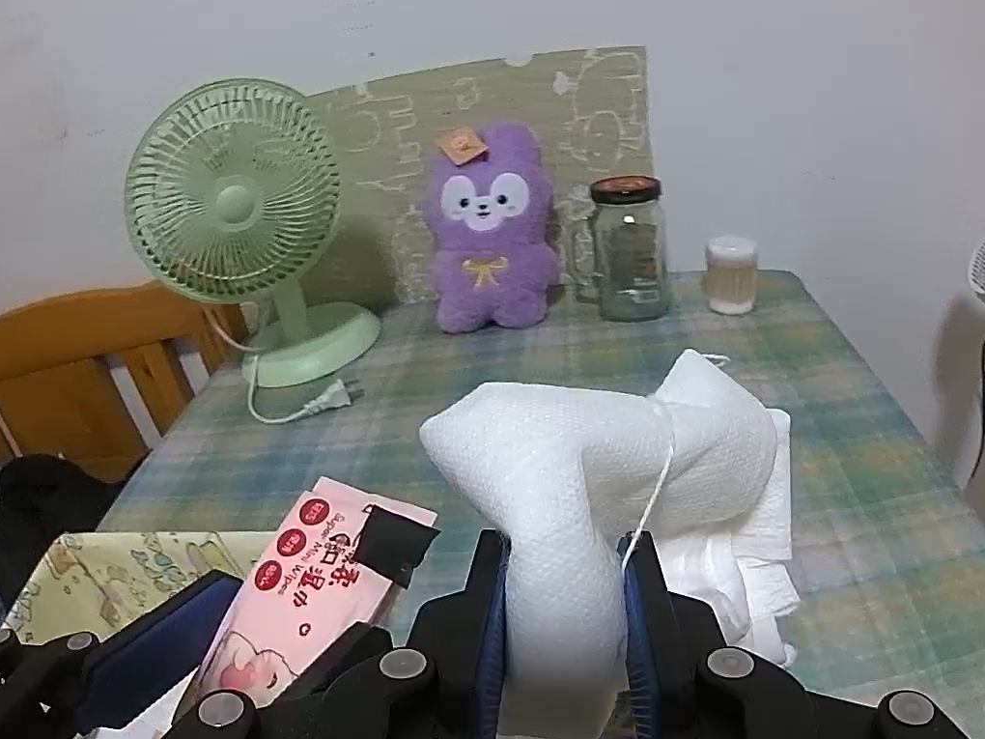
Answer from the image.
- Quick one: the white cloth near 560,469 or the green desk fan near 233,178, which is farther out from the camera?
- The green desk fan is the farther one.
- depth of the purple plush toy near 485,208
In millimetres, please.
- Maybe 586mm.
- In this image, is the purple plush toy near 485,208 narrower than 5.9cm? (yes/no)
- No
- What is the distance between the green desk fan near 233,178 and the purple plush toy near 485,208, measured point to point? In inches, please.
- Estimated: 10.1in.
